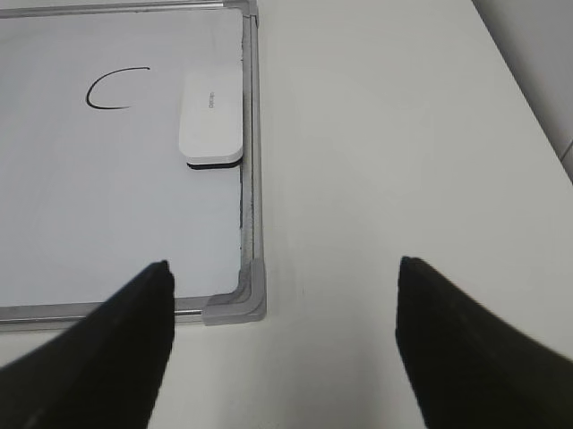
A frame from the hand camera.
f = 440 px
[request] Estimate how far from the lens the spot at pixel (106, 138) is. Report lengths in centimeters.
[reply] Close to 45 centimeters.
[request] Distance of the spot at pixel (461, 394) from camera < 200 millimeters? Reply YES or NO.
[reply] YES
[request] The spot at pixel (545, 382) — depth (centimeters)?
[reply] About 7 centimeters from the camera.
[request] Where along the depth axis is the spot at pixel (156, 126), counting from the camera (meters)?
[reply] It's about 0.46 meters away.
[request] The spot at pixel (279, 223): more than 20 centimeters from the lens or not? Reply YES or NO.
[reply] YES
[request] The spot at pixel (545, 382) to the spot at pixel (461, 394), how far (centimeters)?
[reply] Estimated: 2 centimeters.
